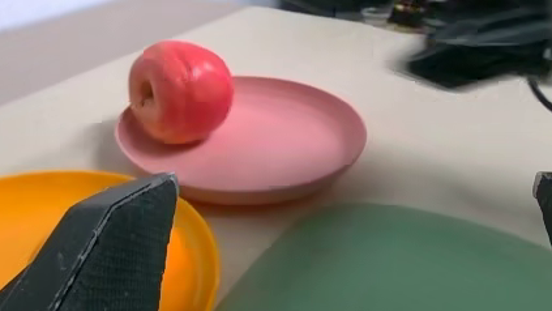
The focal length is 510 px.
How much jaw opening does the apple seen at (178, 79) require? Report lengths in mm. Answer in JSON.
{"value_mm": 75}
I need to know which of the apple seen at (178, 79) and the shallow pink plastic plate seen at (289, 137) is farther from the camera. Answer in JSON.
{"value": "shallow pink plastic plate"}
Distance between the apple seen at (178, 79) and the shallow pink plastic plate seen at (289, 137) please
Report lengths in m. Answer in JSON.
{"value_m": 0.107}
